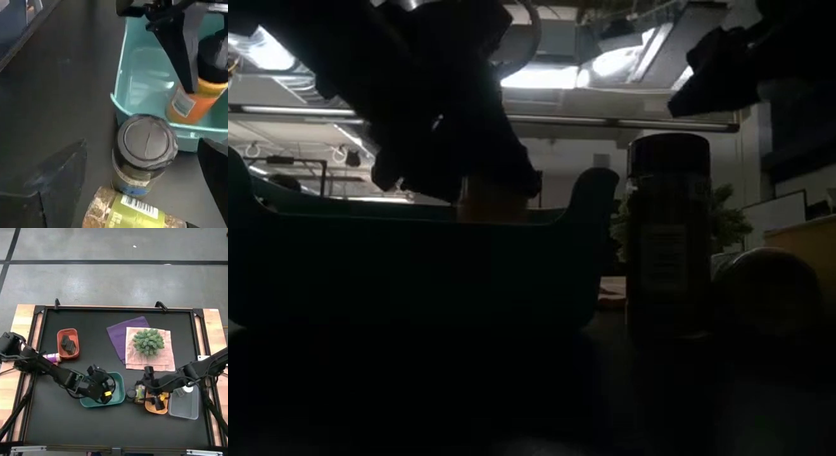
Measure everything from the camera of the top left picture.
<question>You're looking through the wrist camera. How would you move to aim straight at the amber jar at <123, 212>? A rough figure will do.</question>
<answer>Move the gripper 0 inches left and 3 inches down.</answer>
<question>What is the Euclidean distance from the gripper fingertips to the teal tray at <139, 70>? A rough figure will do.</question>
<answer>The gap is 9 inches.</answer>
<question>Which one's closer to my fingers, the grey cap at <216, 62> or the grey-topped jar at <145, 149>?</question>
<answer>The grey-topped jar is nearer.</answer>
